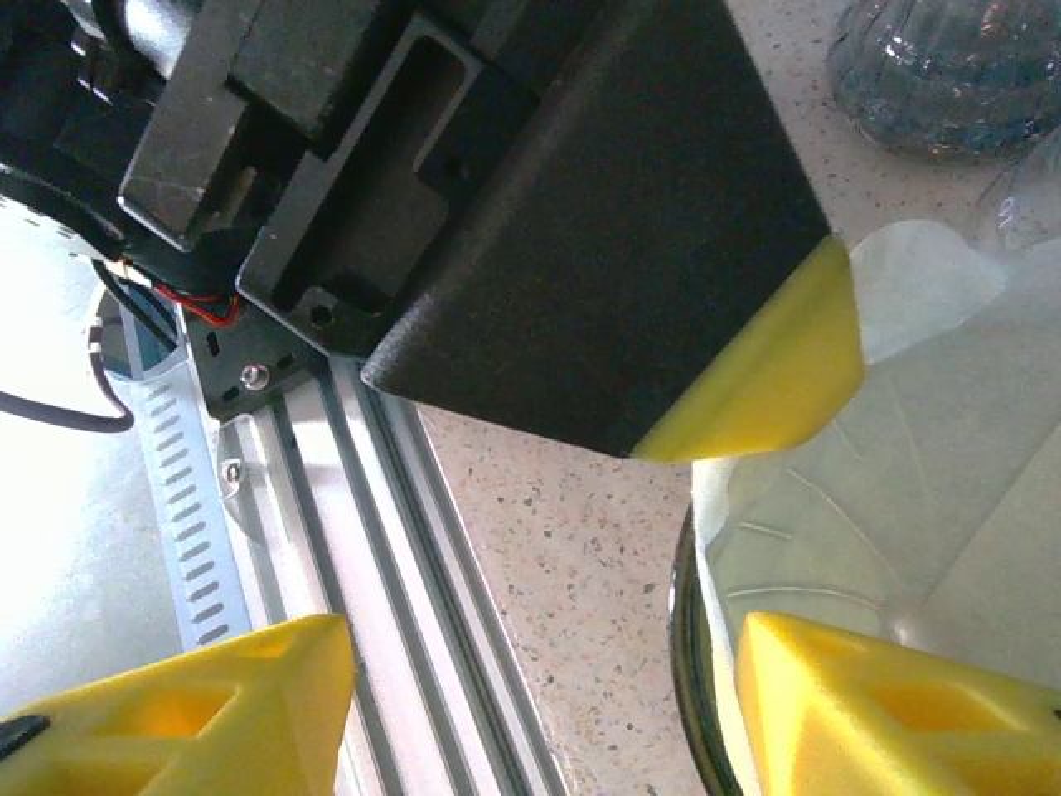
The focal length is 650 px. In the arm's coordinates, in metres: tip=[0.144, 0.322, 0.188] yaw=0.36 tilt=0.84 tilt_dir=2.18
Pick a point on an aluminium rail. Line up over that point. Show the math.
Aluminium rail: pixel (383, 546)
Where the gripper would land: (659, 639)
Error right in the picture ≈ -0.123 m
Error up in the picture ≈ 0.041 m
Picture right, in the arm's axes = (cos(yaw), sin(yaw)) = (cos(0.36), sin(0.36)) = (0.936, 0.352)
Picture up, in the arm's axes = (-sin(yaw), cos(yaw)) = (-0.352, 0.936)
Move = error right × picture right + error up × picture up = -0.123 × (0.936, 0.352) + 0.041 × (-0.352, 0.936) = (-0.130, -0.005) m
New position = tip + move = (0.144, 0.322) + (-0.130, -0.005) = (0.014, 0.317) m
Distance to move = √((-0.130)² + (-0.005)²) = 0.130 m
Lined up before the move (within 0.02 m)? 0.130 ≥ 0.02, so no
